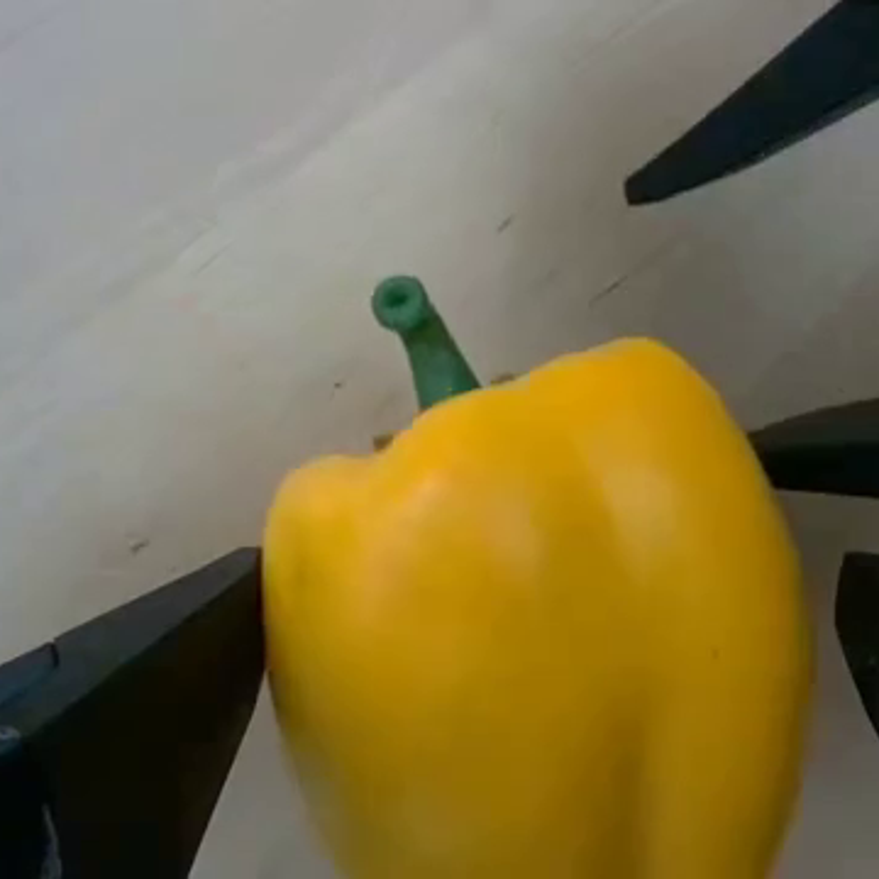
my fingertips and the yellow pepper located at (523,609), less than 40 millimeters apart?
yep
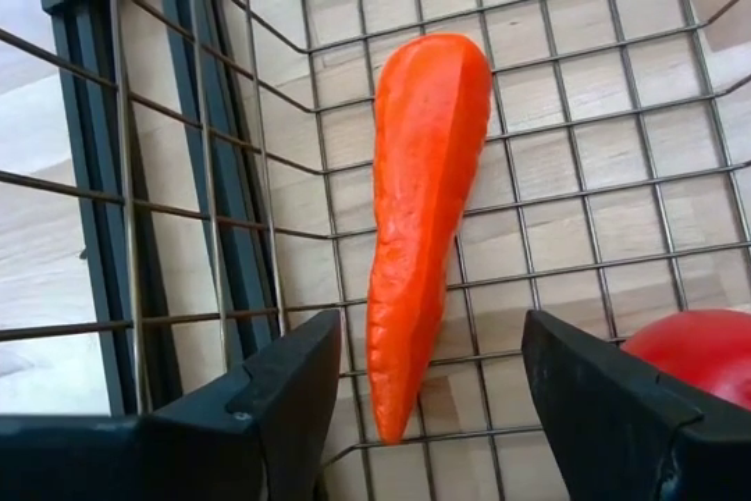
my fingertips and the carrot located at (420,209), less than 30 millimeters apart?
nope
